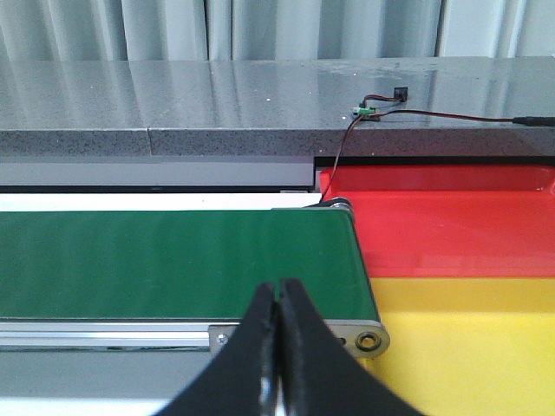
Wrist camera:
I'm aiming for the yellow tray at (471, 353): left or right from here?
[A] right
[B] left
Answer: [A]
Where does the yellow tray at (471, 353) lie vertically with respect to the gripper's line of approach, according to the wrist camera?
[A] 15.7 cm down
[B] 15.7 cm up
Answer: [A]
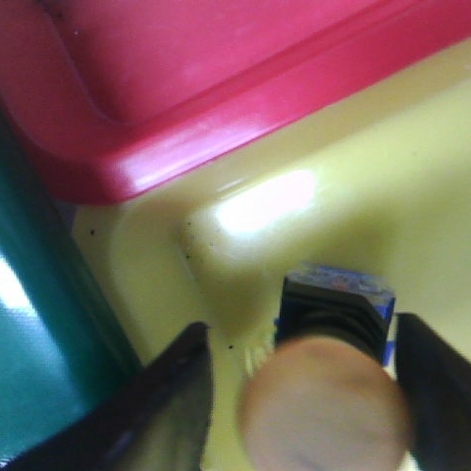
I'm aiming for the red tray at (123, 93): left or right from here?
[A] right
[B] left
Answer: [B]
Where does the red tray at (123, 93) lie vertically with respect to the gripper's line of approach, according to the wrist camera?
[A] 5.4 cm up
[B] 5.4 cm down
Answer: [A]
